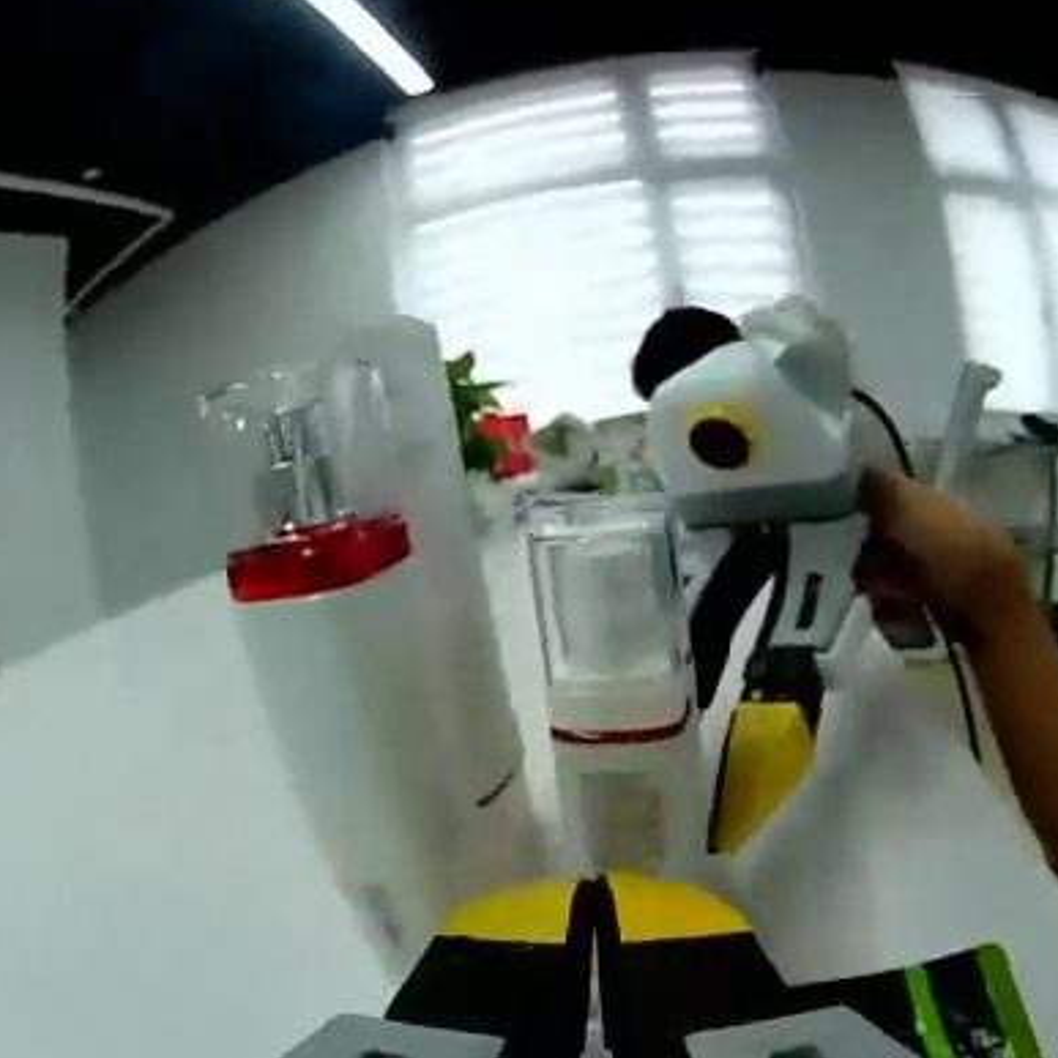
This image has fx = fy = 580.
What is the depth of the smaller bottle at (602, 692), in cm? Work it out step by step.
Actual size ≈ 2.9 cm
Opposite edges: (549, 699), (690, 683)
Size in the image = sqrt((690 - 549)^2 + (699 - 683)^2) = 142 px
Depth = focal length * actual size / size in the image = 580 * 2.9 / 142 = 11.8 cm
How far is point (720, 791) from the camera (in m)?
0.17
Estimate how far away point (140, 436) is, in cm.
250.0
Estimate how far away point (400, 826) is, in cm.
12.8
